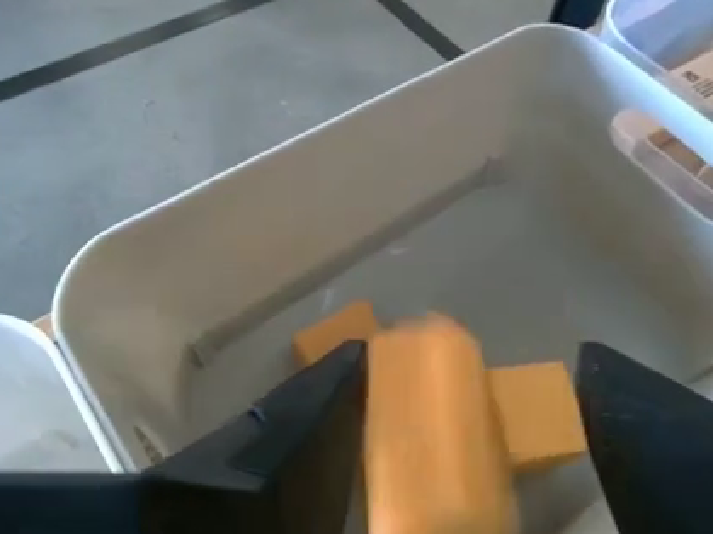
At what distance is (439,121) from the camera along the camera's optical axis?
0.201 m

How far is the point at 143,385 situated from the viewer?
17.1 cm

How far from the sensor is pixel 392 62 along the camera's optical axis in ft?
5.135

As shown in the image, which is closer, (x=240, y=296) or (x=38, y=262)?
(x=240, y=296)

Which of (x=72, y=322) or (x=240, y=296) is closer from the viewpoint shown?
(x=72, y=322)

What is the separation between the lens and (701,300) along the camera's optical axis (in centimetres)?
20.0

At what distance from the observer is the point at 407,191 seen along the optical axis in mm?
221

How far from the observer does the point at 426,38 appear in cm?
162.2

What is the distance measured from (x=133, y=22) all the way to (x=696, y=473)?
1.842 meters

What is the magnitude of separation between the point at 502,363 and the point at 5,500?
0.185m

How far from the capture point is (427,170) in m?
0.220

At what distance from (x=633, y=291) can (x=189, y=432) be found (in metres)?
0.181

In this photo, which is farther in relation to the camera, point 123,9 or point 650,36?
point 123,9

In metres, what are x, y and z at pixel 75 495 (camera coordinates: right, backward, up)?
(-0.017, -0.037, -0.014)

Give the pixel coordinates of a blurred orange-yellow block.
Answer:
[427, 439]

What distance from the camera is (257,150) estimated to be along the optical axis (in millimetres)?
1383

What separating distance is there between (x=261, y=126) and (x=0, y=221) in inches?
23.35

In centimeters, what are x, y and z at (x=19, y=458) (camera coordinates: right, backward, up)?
(-10.4, -18.5, -6.0)
